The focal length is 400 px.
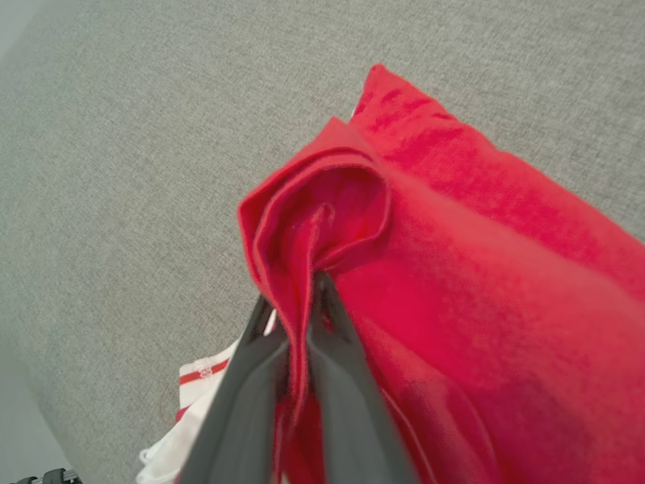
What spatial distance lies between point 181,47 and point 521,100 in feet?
0.644

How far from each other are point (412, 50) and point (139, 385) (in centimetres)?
20.4

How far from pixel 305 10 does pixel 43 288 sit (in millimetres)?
224

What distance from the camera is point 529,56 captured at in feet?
0.556

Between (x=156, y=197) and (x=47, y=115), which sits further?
(x=47, y=115)

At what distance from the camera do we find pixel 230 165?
0.653ft

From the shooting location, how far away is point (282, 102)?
202 millimetres

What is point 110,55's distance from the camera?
0.270 meters

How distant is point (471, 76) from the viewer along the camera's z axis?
174mm

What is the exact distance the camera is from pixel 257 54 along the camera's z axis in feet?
0.720

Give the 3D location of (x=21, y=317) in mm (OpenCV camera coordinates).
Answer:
(-191, 48, 234)

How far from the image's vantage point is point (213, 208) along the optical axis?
0.638ft

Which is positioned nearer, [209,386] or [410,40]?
[209,386]

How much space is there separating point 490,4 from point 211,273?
0.175 m

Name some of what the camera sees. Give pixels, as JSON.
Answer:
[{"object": "red cloth", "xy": [493, 325]}]

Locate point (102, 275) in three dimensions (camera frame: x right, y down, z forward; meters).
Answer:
(-0.122, 0.018, 0.210)

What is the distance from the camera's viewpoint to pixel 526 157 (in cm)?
15.5

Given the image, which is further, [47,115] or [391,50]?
[47,115]
